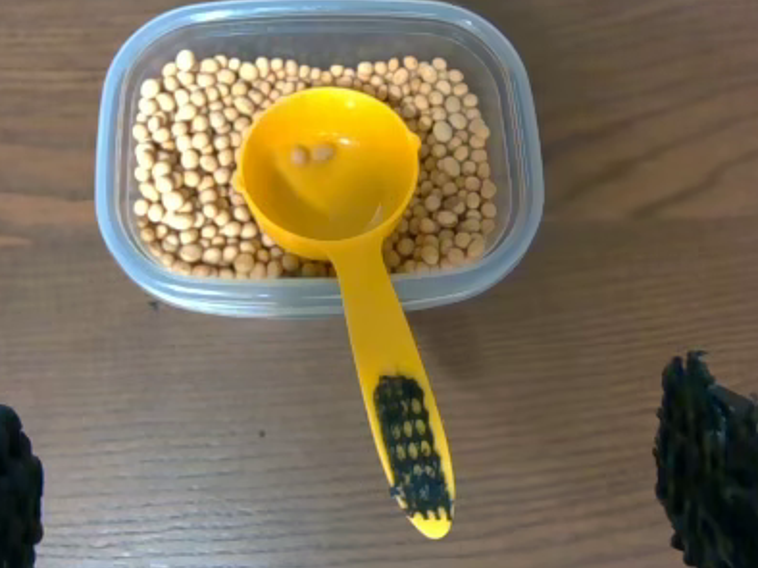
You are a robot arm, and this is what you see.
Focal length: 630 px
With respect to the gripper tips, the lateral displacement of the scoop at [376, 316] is 0.017 metres to the right.
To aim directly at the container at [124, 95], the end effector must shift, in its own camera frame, up.
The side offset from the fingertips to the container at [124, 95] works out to 0.076 metres to the left.
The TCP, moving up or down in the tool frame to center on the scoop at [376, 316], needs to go 0.041 metres down.
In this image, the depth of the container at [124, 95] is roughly 0.234 metres.
